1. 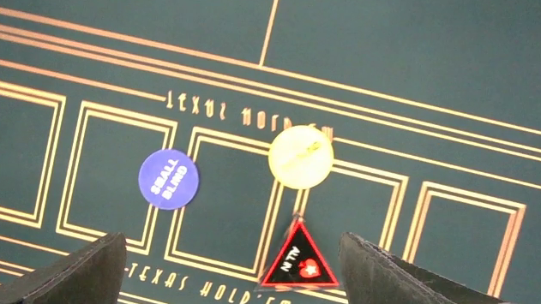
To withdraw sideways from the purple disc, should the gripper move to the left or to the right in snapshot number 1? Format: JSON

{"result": "right"}

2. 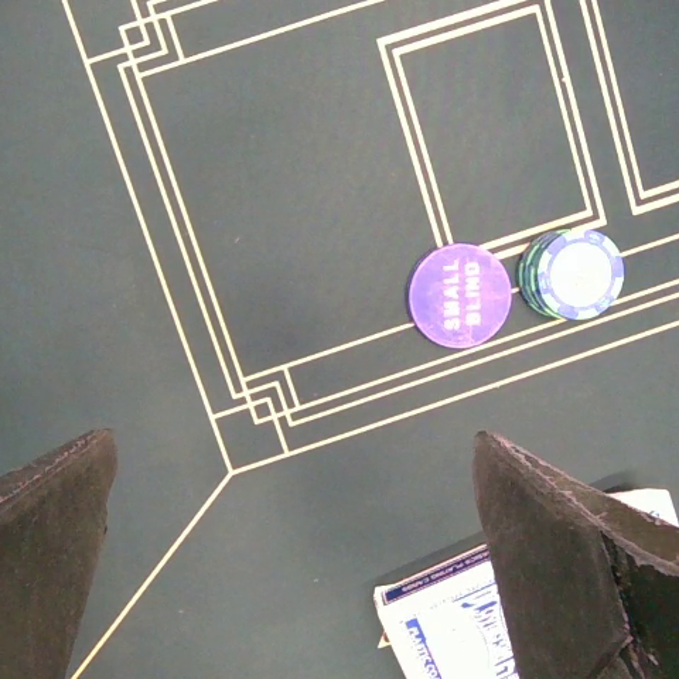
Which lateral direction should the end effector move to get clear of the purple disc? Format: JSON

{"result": "left"}

